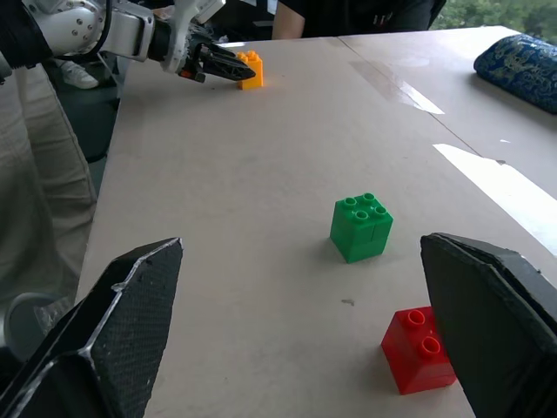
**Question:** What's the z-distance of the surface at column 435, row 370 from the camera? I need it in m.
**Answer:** 0.164

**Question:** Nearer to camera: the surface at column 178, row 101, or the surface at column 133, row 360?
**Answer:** surface at column 133, row 360

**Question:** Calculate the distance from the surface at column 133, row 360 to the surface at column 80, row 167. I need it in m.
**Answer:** 0.850

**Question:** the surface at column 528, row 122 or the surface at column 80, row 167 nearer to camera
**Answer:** surface at column 528, row 122

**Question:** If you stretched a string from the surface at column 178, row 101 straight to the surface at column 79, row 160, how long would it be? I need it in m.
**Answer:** 0.463

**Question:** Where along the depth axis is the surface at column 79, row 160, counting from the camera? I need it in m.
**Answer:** 0.779

